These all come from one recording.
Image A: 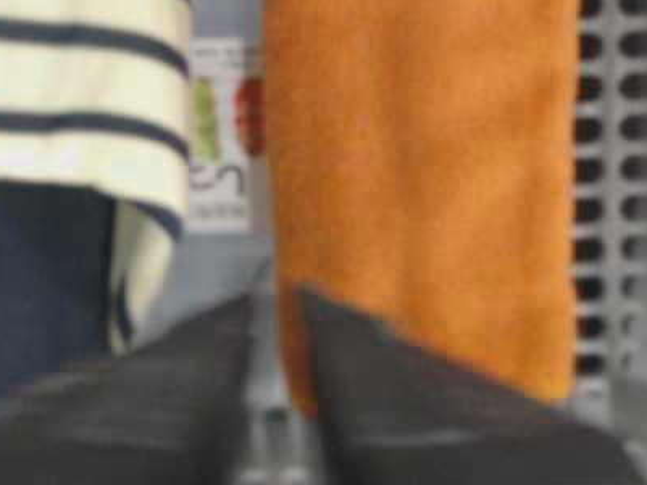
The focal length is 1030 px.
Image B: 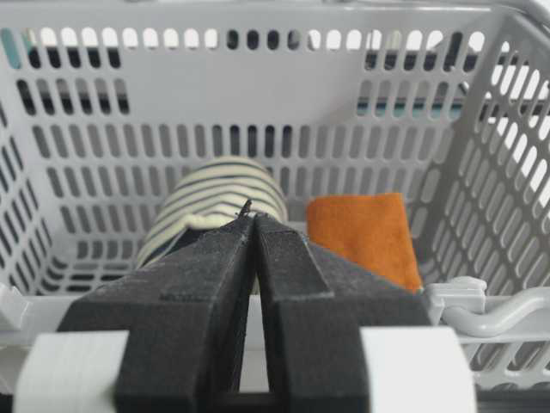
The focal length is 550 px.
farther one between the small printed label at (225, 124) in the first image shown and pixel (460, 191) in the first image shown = the small printed label at (225, 124) in the first image shown
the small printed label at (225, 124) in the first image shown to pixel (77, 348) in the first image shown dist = 0.078 m
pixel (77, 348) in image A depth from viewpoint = 0.280 m
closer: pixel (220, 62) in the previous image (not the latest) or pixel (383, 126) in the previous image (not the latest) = pixel (383, 126) in the previous image (not the latest)
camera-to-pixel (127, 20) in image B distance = 0.341 m
